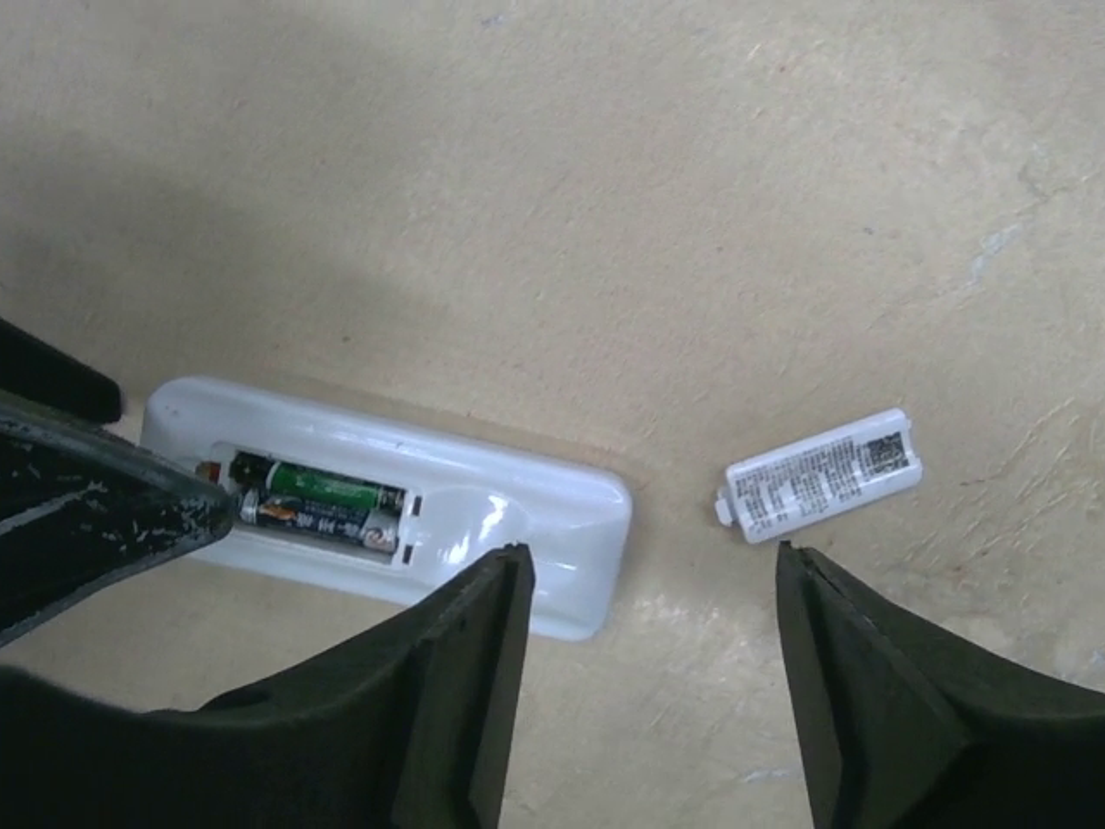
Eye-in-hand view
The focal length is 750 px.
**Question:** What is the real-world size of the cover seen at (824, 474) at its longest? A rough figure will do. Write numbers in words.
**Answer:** six centimetres

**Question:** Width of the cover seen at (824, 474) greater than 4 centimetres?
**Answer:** no

